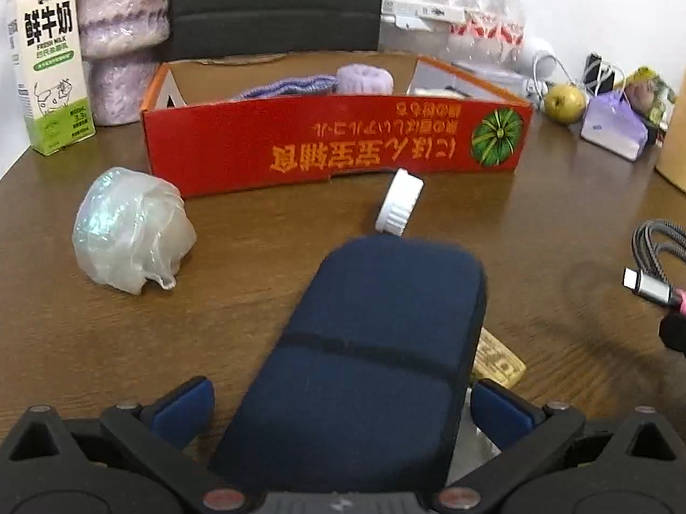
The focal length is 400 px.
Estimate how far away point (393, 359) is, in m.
0.13
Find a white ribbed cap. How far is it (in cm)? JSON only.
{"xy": [399, 202], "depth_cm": 22.8}
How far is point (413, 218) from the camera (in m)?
0.27
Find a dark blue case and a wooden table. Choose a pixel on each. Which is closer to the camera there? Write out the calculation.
Dark blue case: at (372, 350), depth ≈ 13.6 cm
Wooden table: at (22, 355), depth ≈ 15.7 cm
Comparison: 13.6 < 15.7
Answer: dark blue case
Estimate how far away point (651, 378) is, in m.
0.17
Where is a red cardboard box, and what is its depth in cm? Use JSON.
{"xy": [334, 143], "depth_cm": 28.2}
